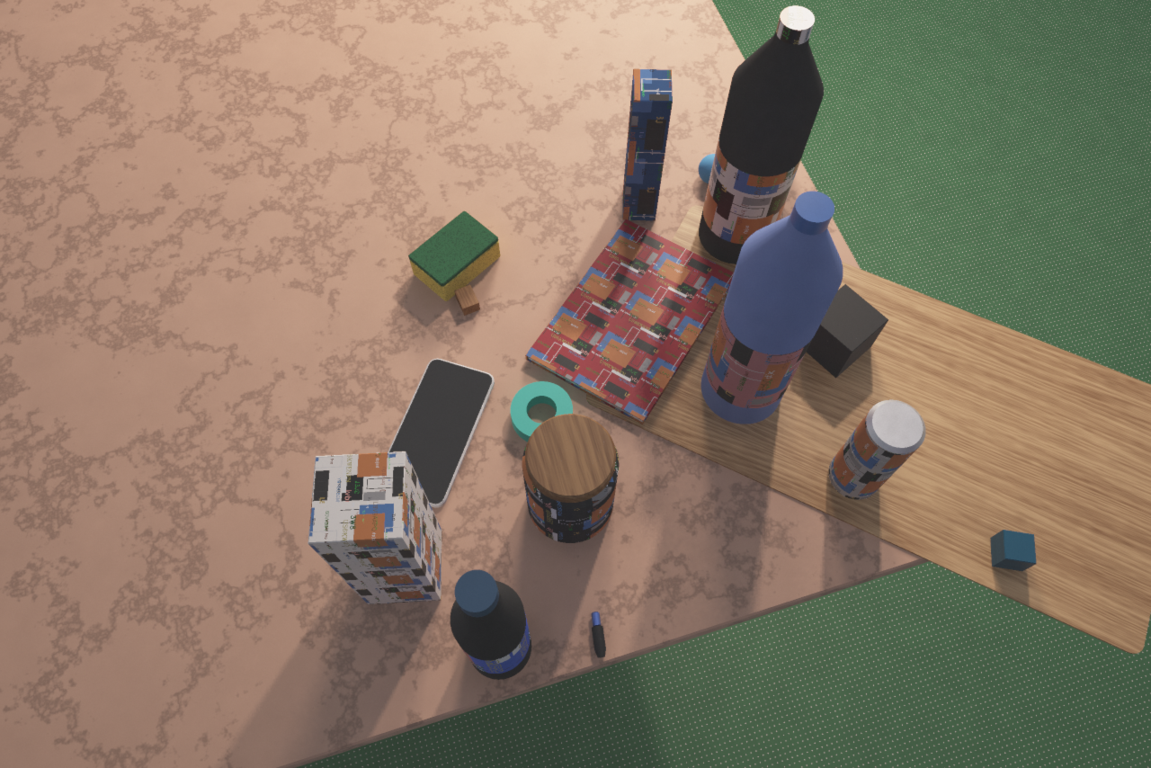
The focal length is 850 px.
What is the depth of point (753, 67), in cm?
78.2
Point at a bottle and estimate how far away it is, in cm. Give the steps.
Location: (762, 137)
Edges: (723, 120), (804, 149)
Size in the image = √((804 - 723)² + (149 - 120)²) = 86 px
True size ≈ 8.4 cm
Depth = focal length × true size / size in the image = 850 × 8.4 / 86 = 83.0 cm
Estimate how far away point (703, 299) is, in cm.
96.2
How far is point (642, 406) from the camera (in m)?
0.90
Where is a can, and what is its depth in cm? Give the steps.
Location: (877, 449)
Edges: (854, 430), (897, 470)
Size in the image = √((897 - 854)² + (470 - 430)²) = 59 px
True size ≈ 5.3 cm
Depth = focal length × true size / size in the image = 850 × 5.3 / 59 = 76.4 cm
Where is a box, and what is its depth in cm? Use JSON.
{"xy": [646, 142], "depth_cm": 90.6}
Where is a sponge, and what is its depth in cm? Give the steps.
Location: (455, 255)
Edges: (423, 281), (486, 228)
Size in the image = √((486 - 423)² + (281 - 228)²) = 82 px
True size ≈ 9.6 cm
Depth = focal length × true size / size in the image = 850 × 9.6 / 82 = 99.5 cm
